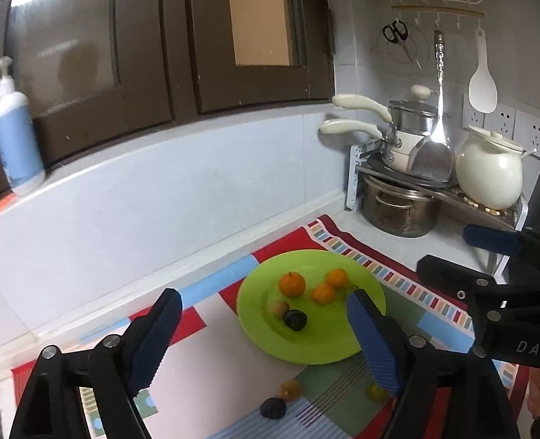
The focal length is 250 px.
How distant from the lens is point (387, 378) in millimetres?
63

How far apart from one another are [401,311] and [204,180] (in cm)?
36.3

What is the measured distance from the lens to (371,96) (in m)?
0.520

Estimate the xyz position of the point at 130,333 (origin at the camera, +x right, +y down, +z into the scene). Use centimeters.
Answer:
(-5.3, 4.3, 7.5)

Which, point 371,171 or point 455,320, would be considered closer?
point 455,320

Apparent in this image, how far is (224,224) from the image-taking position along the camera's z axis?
40.6cm

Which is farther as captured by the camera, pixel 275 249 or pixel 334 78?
pixel 334 78

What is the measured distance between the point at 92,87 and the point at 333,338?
1.631 feet

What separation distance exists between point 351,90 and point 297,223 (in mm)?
351

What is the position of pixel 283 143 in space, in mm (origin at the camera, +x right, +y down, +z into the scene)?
(25, -135, 422)

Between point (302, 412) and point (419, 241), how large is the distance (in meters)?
0.424

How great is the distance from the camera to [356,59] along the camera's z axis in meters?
0.456

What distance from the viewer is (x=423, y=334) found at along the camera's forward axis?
0.276 metres

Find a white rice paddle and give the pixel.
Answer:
[482, 88]

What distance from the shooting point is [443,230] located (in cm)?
49.2

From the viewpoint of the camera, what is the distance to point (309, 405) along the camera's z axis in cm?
22.0

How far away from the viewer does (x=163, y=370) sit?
0.261 meters

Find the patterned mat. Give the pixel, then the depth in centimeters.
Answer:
(204, 358), 28.2 centimeters

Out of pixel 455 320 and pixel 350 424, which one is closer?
pixel 350 424
